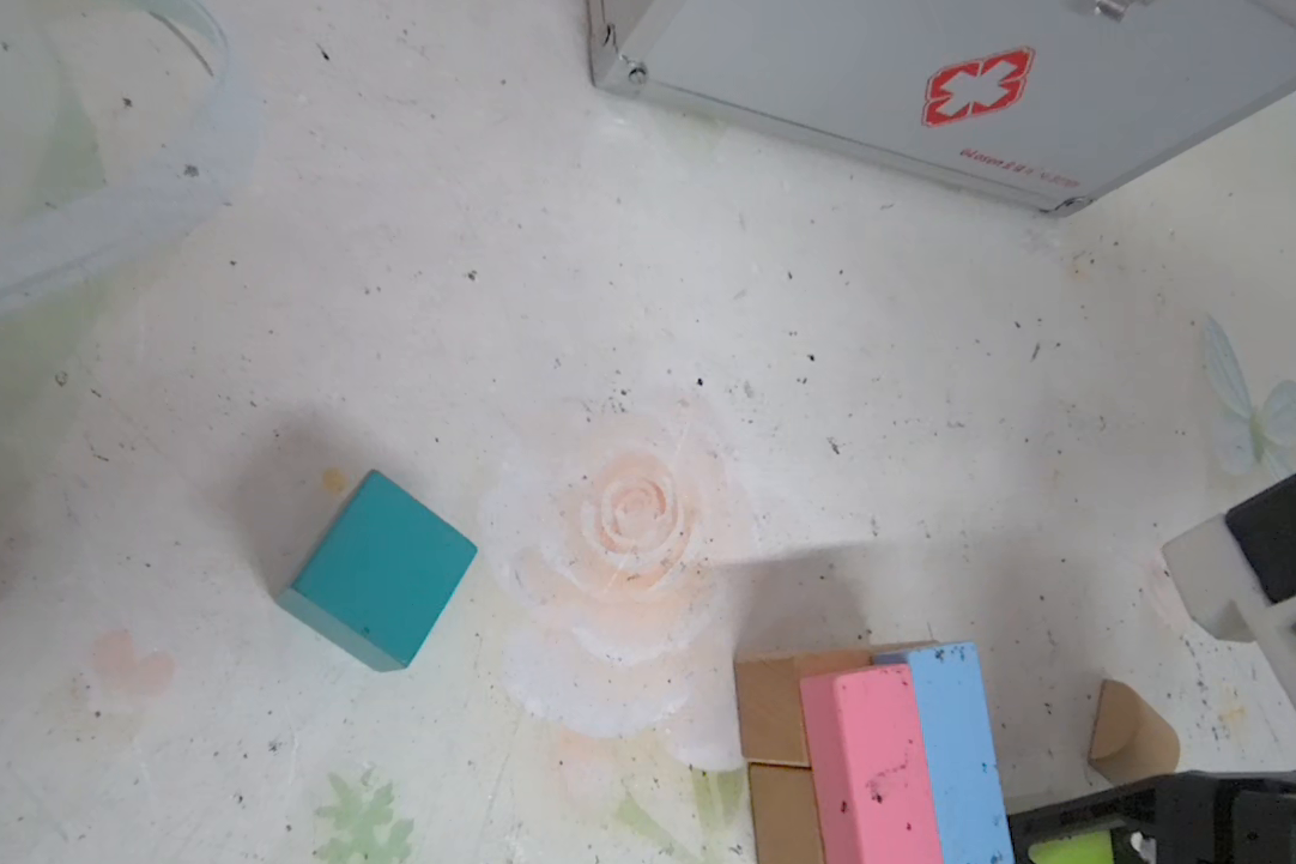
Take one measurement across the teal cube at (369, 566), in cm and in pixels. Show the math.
Actual size ≈ 2.8 cm
Edge pixels: (325, 535), (437, 615)
Size in the image = sqrt((437 - 325)^2 + (615 - 535)^2) = 138 px
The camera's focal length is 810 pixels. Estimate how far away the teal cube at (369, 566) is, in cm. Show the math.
Depth = focal length * actual size / size in the image = 810 * 2.8 / 138 = 16.4 cm
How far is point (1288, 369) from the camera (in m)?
0.472
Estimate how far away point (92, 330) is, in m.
0.183
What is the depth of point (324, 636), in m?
0.193
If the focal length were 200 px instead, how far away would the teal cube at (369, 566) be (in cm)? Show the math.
Depth = focal length * actual size / size in the image = 200 * 2.8 / 138 = 4.1 cm
